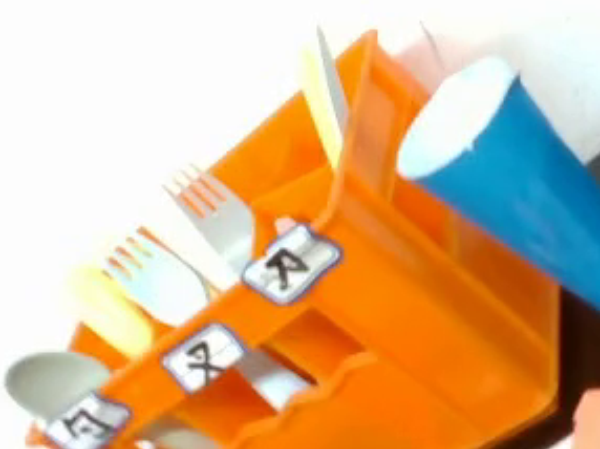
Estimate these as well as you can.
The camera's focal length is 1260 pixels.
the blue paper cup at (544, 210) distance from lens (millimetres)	328
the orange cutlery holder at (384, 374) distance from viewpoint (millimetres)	375
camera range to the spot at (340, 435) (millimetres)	399
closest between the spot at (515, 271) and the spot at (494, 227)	spot at (494, 227)
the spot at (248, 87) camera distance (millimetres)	511
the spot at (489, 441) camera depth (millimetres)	387
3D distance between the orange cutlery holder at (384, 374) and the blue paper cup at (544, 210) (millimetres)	78
